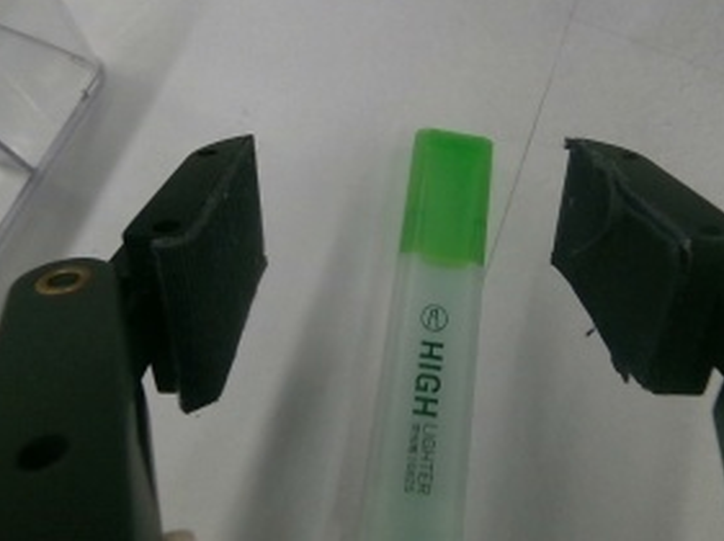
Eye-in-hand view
How much jaw opening does the translucent green cap @ (444, 235) require? Answer in metres. Just the number. Answer: 0.022
depth of the translucent green cap @ (444, 235)
Answer in metres. Just the number. Answer: 0.149
